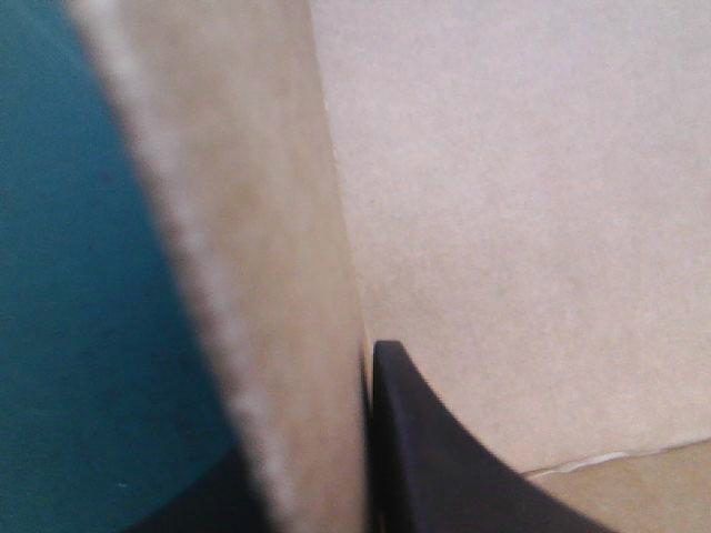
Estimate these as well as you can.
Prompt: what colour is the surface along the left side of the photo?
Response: it's a dark teal blue.

Prompt: Quick check: how far is the spot at column 613, row 130 from the spot seen at column 77, row 277?
Response: 5.9 inches

Prompt: how far is it the spot at column 519, row 63 to the spot at column 571, row 247
Response: 2.1 inches

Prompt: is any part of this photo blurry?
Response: yes, part of it is

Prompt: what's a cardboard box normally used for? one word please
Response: storage

Prompt: I'm checking: the spot at column 121, row 358 further than 12 inches from the camera?
Response: nope

Prompt: Checking: how far is the spot seen at column 77, row 277 from my camera right now?
Response: 5.7 inches

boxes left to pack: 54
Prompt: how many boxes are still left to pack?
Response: there are 54 boxes left to pack.

